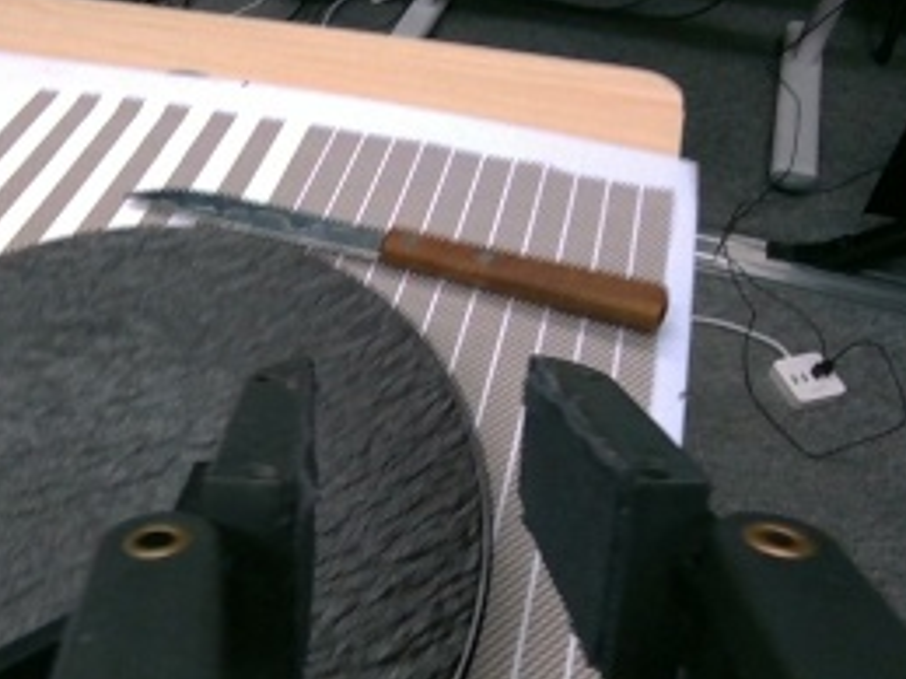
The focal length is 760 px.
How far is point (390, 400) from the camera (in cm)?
21.9
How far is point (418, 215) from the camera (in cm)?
29.5
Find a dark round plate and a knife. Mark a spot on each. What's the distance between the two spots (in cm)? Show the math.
Dark round plate: at (8, 418), depth ~ 23.2 cm
Knife: at (582, 292), depth ~ 25.4 cm
Offset across the image ~ 18.6 cm
Depth offset = 25.4 - 23.2 = 2.2 cm
Distance = sqrt(offset across the image**2 + depth offset**2) = sqrt(18.6**2 + 2.2**2) = 18.7 cm
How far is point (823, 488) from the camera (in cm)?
93.3
